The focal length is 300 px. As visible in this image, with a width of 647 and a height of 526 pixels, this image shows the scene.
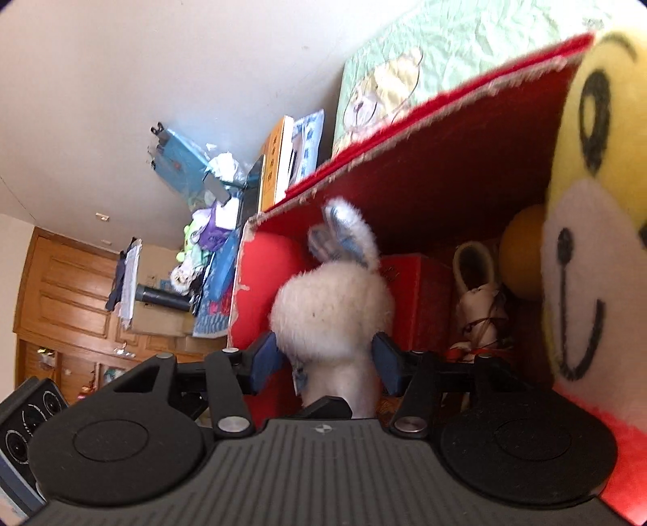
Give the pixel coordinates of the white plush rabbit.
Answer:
[331, 307]

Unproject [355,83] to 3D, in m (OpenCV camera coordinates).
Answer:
(0.050, -0.298, 0.438)

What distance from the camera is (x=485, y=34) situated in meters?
0.241

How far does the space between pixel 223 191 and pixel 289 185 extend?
268 mm

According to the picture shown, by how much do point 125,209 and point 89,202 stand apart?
0.765 ft

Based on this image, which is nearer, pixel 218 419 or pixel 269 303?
pixel 218 419

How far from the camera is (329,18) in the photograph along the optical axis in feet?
1.312

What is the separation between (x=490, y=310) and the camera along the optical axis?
6.44 inches

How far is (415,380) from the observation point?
7.6 centimetres

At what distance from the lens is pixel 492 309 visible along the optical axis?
0.537 feet

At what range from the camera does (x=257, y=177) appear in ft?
1.842

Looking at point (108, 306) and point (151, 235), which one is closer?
point (108, 306)

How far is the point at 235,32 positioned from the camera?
0.432 m

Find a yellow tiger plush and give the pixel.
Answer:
(586, 242)

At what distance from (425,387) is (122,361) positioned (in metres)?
2.655

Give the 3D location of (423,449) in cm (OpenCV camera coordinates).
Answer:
(1.9, 3.6, 4.8)

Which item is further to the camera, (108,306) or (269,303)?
(108,306)

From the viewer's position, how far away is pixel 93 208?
1249 mm

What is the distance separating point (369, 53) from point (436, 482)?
56.0 centimetres
